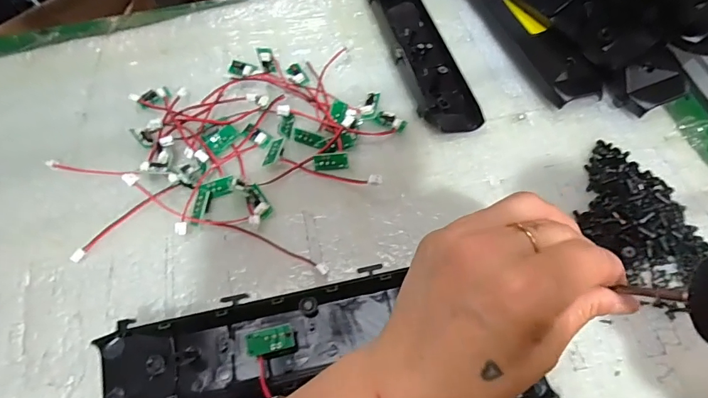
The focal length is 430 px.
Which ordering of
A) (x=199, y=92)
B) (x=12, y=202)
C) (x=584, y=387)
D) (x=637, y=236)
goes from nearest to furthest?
(x=584, y=387)
(x=637, y=236)
(x=12, y=202)
(x=199, y=92)

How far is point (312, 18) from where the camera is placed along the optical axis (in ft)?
1.488

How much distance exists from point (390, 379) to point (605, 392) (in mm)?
182

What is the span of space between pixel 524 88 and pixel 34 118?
0.451 meters

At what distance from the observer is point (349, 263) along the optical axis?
32.4cm

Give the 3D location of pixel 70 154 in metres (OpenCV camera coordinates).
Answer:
(-0.248, -0.039, 0.377)

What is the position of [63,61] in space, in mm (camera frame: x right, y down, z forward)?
(-291, -138, 431)

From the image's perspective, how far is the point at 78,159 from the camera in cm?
37.6

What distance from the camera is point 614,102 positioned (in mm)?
379

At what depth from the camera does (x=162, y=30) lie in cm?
45.7

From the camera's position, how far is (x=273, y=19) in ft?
1.487

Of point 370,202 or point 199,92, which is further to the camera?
point 199,92

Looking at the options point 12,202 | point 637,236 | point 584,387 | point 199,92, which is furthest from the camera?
point 199,92

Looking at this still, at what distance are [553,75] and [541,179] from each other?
0.324 ft

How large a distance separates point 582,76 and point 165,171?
0.364 metres

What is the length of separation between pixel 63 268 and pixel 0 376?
0.079m

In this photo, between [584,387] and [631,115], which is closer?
[584,387]

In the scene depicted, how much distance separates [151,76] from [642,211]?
44.0 cm

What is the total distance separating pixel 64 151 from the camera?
1.241 feet

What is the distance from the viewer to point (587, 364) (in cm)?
28.4

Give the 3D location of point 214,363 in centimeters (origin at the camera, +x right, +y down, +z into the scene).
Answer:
(-9.4, 11.1, 29.2)

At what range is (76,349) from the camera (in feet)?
0.993

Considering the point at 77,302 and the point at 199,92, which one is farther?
the point at 199,92
